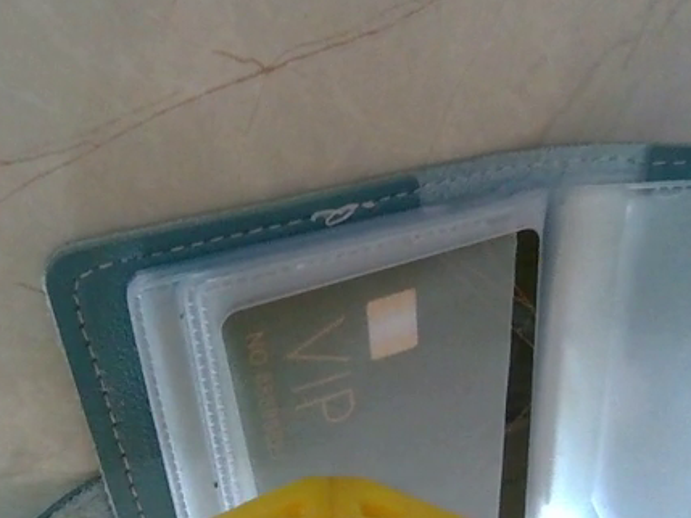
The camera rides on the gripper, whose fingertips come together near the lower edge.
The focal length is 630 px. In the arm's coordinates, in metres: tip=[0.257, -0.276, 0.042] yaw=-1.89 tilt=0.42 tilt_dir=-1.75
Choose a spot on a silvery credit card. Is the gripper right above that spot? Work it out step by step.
Silvery credit card: at (371, 375)
Going straight down, the gripper lands at: (301, 460)
Offset right in the image ≈ 0.013 m
Offset up in the image ≈ 0.013 m
Image right, in the arm's axes = (cos(yaw), sin(yaw)) = (cos(-1.89), sin(-1.89)) = (-0.314, -0.949)
Image up, in the arm's axes = (-sin(yaw), cos(yaw)) = (0.949, -0.314)
Move = offset right × image right + offset up × image up = 0.013 × (-0.314, -0.949) + 0.013 × (0.949, -0.314) = (0.008, -0.016) m
New position = tip + move = (0.257, -0.276) + (0.008, -0.016) = (0.265, -0.292) m
Distance to move = √(0.008² + (-0.016)²) = 0.018 m
Lined up (within 0.02 m)? 0.018 < 0.02, so yes
